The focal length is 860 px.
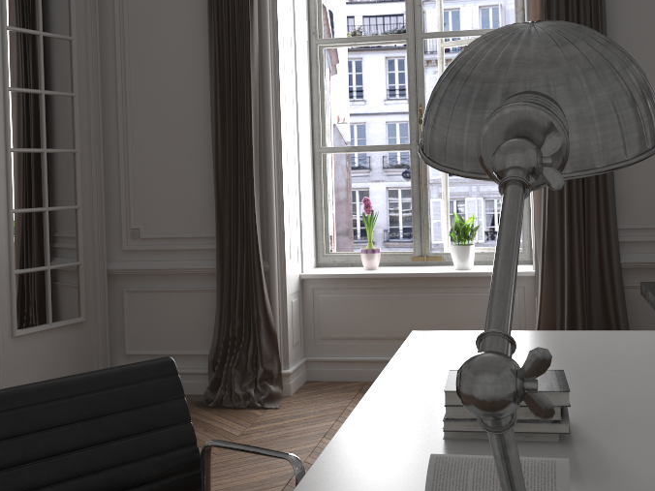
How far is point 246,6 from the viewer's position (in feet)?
16.6

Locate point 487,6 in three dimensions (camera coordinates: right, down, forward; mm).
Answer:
(1578, -2357, 8212)

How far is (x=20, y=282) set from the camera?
486cm

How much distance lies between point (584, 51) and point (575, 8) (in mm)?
4195

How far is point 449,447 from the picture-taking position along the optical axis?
1.76m

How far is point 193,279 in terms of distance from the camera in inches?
211

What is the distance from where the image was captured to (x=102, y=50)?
5.38 metres

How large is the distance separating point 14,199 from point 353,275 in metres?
2.02

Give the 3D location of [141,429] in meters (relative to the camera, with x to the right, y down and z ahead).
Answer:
(-0.38, 0.38, 1.84)

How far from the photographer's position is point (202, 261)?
5317 mm

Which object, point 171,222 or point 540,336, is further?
point 171,222

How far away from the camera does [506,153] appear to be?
57cm

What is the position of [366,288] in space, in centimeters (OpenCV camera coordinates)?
(25, 27, 547)

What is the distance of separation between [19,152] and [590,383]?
143 inches

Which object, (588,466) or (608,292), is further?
(608,292)

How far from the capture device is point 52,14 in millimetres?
4982

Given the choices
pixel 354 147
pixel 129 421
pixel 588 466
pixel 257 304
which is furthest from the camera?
pixel 354 147

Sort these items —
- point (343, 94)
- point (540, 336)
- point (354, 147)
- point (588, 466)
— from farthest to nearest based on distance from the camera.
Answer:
1. point (343, 94)
2. point (354, 147)
3. point (540, 336)
4. point (588, 466)

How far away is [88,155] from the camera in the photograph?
526 cm

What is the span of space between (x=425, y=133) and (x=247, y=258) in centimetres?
441

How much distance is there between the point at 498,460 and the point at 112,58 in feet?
17.2

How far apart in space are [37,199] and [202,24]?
1.41 meters

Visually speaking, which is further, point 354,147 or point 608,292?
point 354,147
